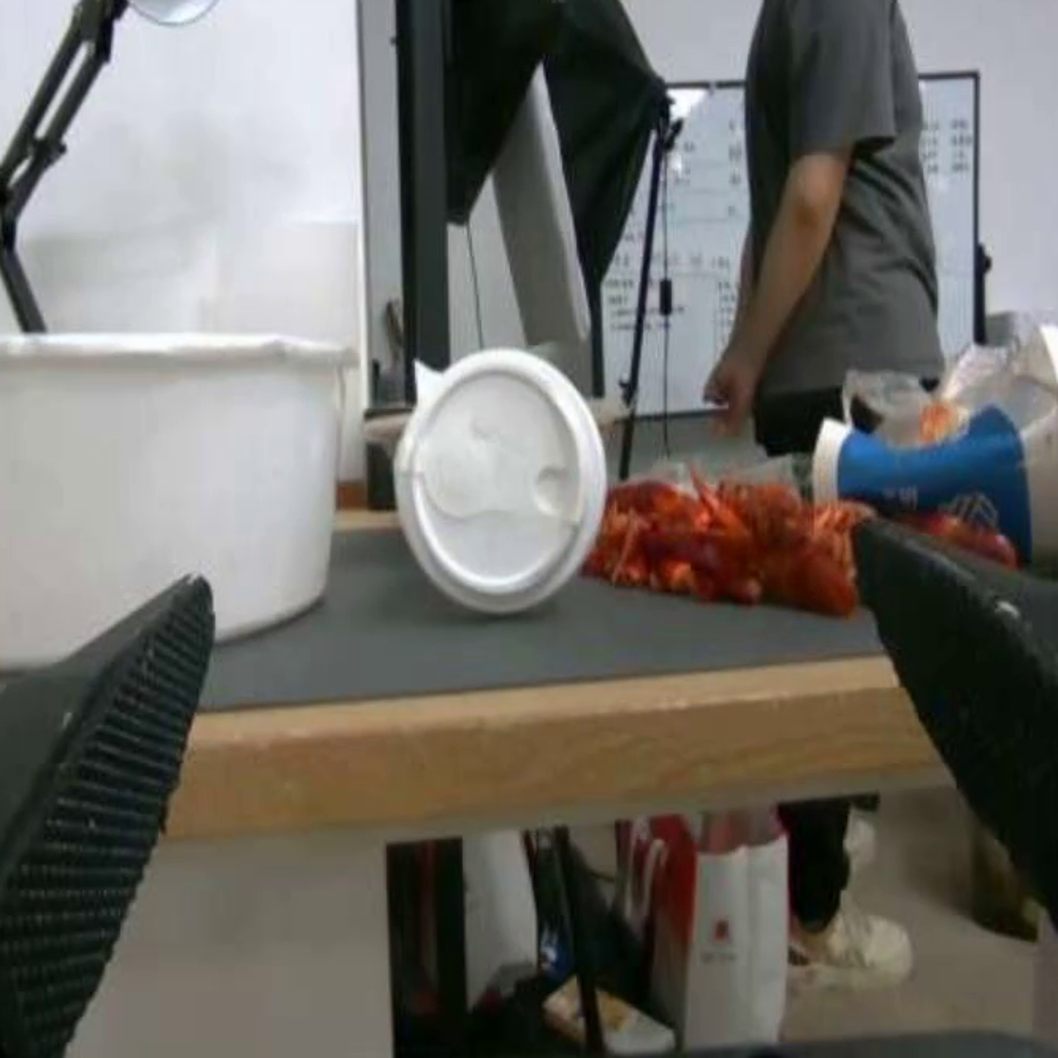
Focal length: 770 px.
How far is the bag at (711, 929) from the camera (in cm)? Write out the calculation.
Actual size ≈ 22.6 cm
Edge pixels: (644, 932), (788, 927)
Apparent size = √((788 - 644)² + (932 - 927)²) = 144 px
Depth = focal length × actual size / apparent size = 770 × 22.6 / 144 = 120.8 cm
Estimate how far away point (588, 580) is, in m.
0.38
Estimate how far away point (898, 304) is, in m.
1.17
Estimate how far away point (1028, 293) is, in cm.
283.1
